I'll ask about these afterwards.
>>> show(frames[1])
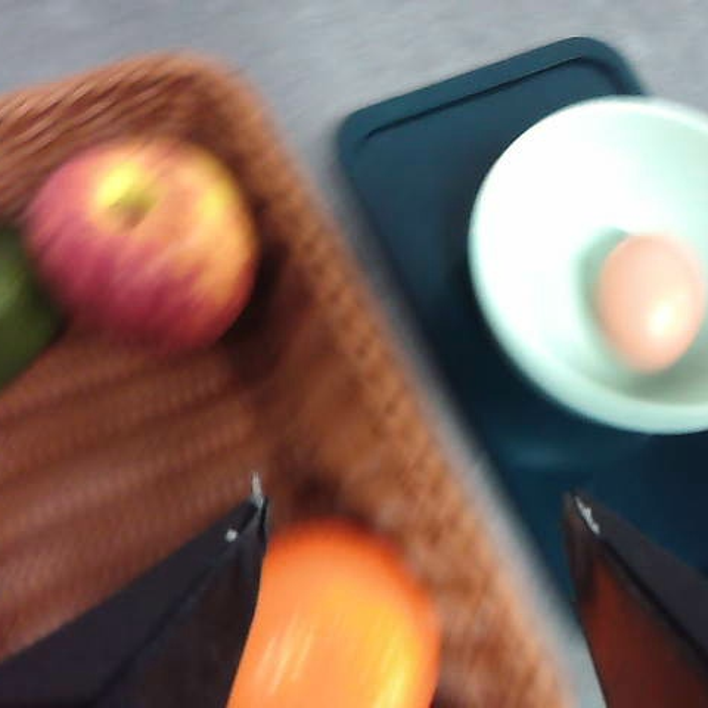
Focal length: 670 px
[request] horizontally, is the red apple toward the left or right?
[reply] left
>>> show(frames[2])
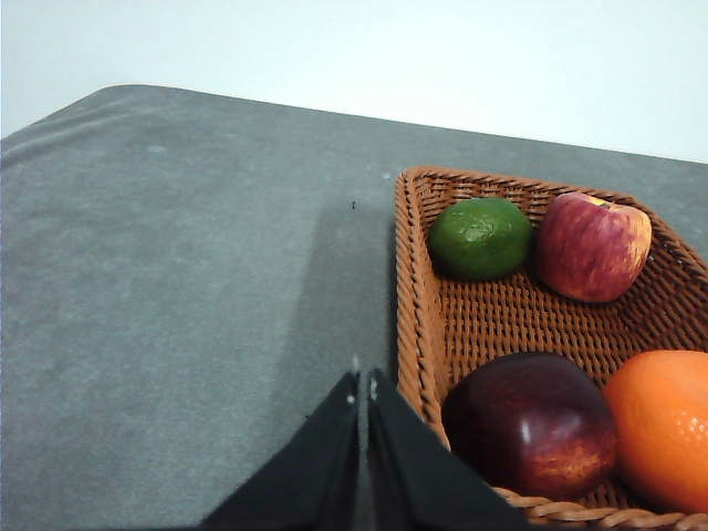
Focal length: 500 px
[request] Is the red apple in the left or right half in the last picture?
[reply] right
